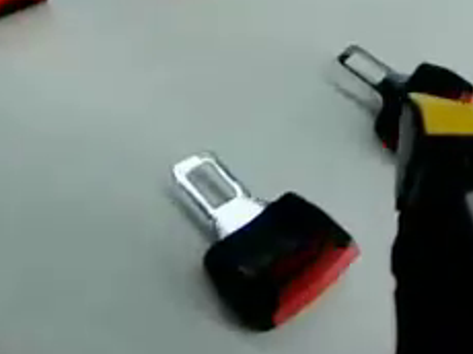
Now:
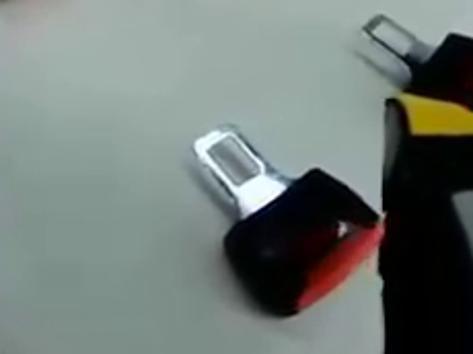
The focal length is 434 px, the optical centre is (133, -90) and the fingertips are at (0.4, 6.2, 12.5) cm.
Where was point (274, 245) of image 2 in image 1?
[251, 264]
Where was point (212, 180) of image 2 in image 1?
[191, 202]
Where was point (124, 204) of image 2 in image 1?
[105, 225]
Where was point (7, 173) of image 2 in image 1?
out of view
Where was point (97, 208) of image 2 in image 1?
[80, 229]
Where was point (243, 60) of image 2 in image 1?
[220, 88]
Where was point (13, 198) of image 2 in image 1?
out of view
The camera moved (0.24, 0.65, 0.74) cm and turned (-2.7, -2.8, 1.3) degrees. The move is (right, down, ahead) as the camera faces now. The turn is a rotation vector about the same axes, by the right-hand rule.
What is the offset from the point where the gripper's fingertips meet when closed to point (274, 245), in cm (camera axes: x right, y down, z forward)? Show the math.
Match in image 1: (251, 264)
Lens distortion: too large to triangulate
Depth ≈ 10.9 cm
Right of the camera ≈ 4.8 cm
Down from the camera ≈ 11.4 cm
Offset = (right, down, depth) − fingertips = (4.8, 11.4, 10.9) − (0.4, 6.2, 12.5) = (4.4, 5.2, -1.6) cm
Between the fingers? no
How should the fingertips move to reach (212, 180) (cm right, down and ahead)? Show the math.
Match in image 1: (191, 202)
Lens distortion: too large to triangulate
Depth ≈ 15.6 cm
Right of the camera ≈ 3.4 cm
Down from the camera ≈ 11.4 cm
Offset = (right, down, depth) − fingertips = (3.4, 11.4, 15.6) − (0.4, 6.2, 12.5) = (3.0, 5.2, 3.1) cm
Between the fingers? no
